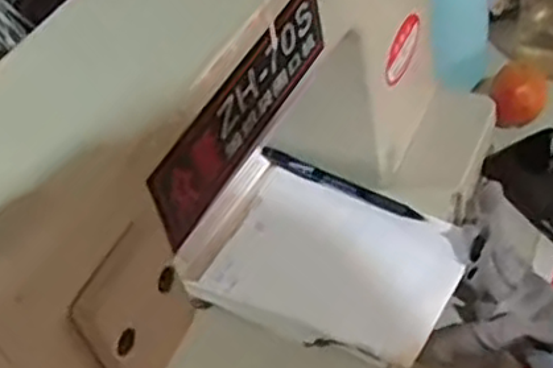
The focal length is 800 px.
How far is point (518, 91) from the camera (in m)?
0.73
